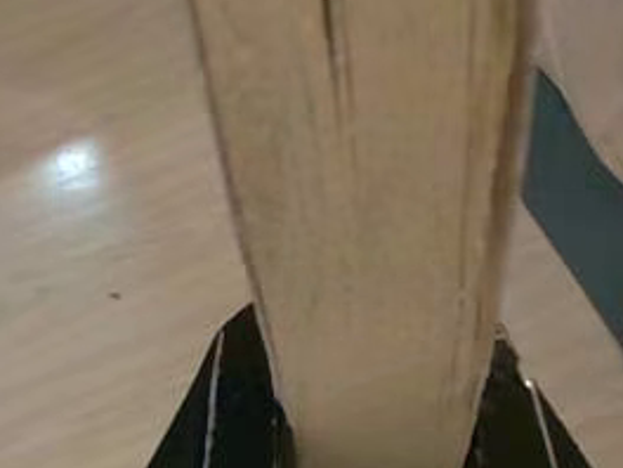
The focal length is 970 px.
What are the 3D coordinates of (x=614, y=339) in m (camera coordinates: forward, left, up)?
(0.862, -0.268, -0.093)

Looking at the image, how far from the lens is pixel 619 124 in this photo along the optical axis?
67.5 cm

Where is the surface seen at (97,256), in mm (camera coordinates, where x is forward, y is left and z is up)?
(977, 215, -24)

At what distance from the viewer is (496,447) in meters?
0.073

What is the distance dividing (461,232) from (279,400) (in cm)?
2.2

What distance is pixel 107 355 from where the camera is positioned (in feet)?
2.999

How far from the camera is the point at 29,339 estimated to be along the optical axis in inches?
36.78

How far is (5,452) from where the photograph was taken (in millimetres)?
875

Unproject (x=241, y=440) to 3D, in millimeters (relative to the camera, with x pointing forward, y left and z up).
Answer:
(72, 5, -15)

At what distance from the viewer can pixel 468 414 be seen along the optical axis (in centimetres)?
7.2

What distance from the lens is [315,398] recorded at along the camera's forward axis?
0.072 metres

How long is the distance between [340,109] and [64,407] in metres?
0.878

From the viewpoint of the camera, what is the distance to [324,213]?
0.063 meters

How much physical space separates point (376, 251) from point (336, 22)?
1.5cm

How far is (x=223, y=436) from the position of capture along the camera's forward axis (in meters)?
0.073
